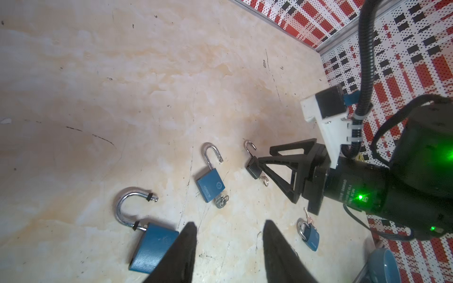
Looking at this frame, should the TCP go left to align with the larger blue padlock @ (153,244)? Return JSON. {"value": true}
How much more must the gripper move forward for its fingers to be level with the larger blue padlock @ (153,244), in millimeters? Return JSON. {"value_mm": 51}
